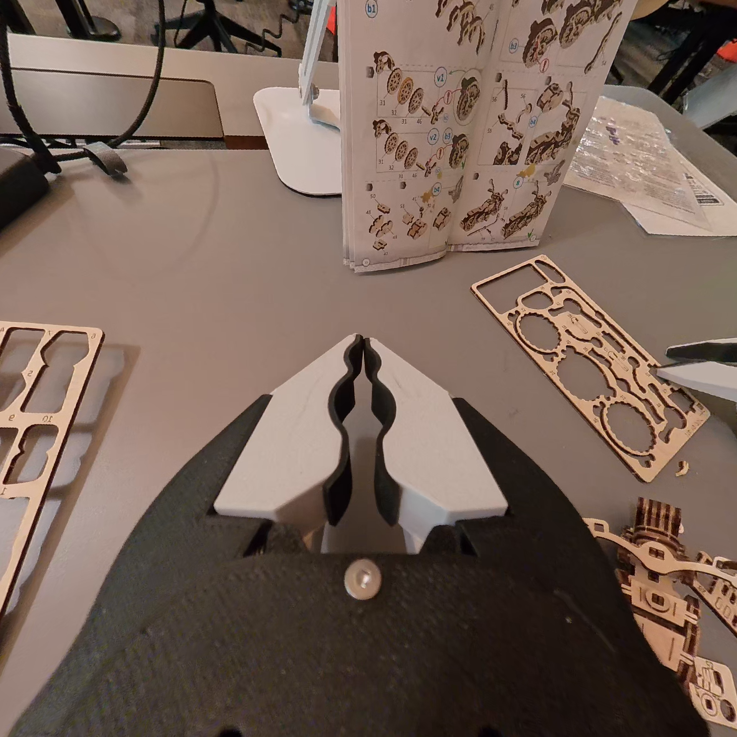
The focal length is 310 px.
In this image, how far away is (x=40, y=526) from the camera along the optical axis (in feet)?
0.42

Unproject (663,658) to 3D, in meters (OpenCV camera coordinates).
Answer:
(0.106, 0.104, 0.111)

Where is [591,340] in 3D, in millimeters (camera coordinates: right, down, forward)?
(168, -21, 234)

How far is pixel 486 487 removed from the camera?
0.07 metres

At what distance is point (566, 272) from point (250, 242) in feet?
0.85

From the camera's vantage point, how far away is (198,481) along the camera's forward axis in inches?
2.75

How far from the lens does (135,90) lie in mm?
280

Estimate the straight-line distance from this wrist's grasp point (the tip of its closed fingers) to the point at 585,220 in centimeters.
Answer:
29.7

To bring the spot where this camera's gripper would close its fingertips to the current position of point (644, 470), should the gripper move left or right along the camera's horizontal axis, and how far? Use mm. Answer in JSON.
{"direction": "right", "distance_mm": 167}

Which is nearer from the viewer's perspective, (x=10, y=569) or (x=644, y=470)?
(x=10, y=569)

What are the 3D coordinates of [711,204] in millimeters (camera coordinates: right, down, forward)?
(405, -193, 365)

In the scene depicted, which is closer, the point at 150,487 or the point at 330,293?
the point at 150,487

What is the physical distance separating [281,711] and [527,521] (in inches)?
2.00

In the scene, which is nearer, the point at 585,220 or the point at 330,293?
the point at 330,293

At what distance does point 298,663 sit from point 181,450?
138mm

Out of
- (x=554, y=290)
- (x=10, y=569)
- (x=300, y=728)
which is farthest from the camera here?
(x=554, y=290)

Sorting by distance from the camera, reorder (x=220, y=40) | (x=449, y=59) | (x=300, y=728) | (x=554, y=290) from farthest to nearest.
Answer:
(x=220, y=40)
(x=554, y=290)
(x=449, y=59)
(x=300, y=728)

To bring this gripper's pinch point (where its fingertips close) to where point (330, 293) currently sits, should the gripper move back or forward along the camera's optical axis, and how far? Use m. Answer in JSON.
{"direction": "forward", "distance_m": 0.059}

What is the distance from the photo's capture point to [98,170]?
22.8 cm

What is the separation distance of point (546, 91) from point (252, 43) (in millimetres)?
2533

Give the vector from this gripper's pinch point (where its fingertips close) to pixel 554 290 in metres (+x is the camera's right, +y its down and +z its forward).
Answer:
(0.152, -0.050, 0.100)

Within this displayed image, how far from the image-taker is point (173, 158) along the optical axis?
0.811ft

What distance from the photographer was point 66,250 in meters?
0.19

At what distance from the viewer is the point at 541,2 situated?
0.17 meters

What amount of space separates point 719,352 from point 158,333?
365 mm

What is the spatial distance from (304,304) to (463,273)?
12.8 cm

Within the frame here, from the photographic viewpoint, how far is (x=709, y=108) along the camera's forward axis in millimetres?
2025
